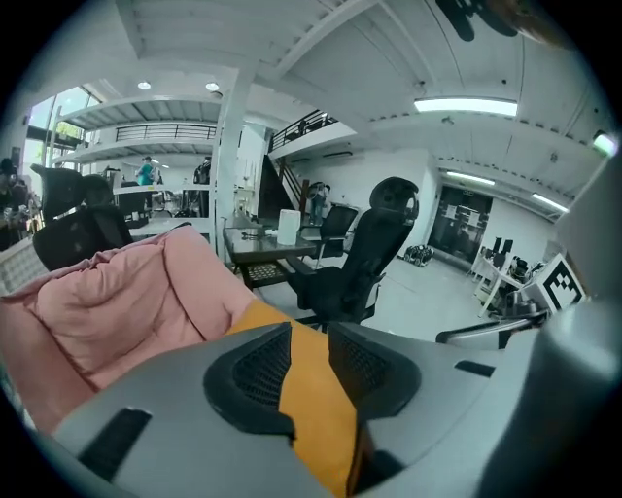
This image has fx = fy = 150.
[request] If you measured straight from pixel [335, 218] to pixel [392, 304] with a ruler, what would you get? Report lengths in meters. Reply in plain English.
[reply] It comes to 1.38 m.
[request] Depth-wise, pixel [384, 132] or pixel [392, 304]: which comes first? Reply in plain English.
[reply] Pixel [392, 304] is closer.
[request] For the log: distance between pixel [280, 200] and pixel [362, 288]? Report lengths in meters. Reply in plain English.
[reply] Best guess: 5.17 m.
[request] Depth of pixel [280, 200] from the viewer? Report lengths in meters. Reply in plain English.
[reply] The camera is 5.26 m from pixel [280, 200].
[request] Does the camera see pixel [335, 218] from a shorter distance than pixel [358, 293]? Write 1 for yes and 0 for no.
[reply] 0
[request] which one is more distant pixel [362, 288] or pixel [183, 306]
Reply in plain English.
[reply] The more distant is pixel [362, 288].
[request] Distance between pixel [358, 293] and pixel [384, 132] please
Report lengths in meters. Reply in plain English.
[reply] They're about 3.56 m apart.
